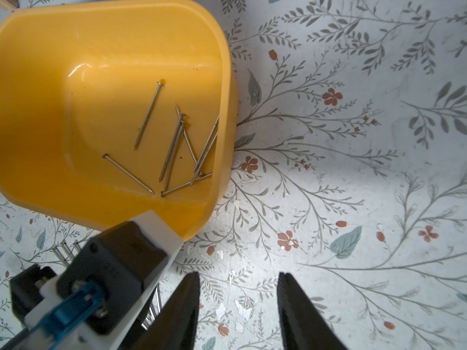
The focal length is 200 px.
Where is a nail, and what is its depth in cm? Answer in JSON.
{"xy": [106, 156], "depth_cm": 23.1}
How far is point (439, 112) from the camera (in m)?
0.152
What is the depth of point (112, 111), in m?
0.228
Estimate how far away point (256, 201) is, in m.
0.193
